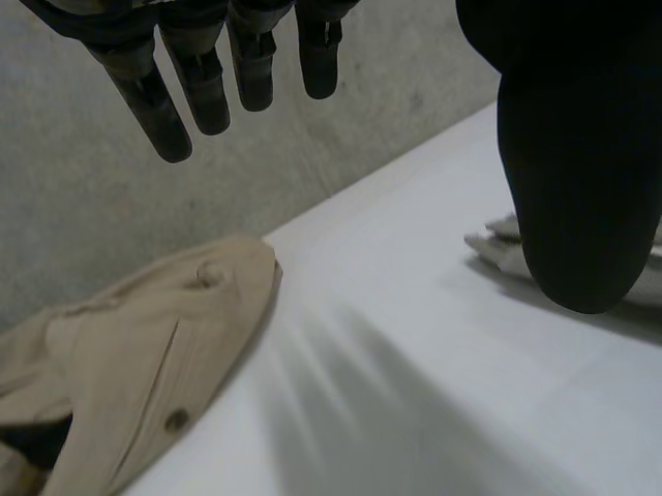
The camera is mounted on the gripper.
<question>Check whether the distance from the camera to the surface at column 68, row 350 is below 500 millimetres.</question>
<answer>yes</answer>
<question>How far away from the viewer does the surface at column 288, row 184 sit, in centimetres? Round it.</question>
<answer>The camera is 67 centimetres from the surface at column 288, row 184.</answer>
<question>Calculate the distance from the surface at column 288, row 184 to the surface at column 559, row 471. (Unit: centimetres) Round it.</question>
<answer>The distance is about 58 centimetres.</answer>
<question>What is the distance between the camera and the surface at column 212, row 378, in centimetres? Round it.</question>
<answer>28 centimetres, roughly.</answer>
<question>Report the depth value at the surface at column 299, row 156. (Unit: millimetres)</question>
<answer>Roughly 668 millimetres from the viewpoint.</answer>
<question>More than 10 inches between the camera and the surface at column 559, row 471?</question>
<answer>no</answer>
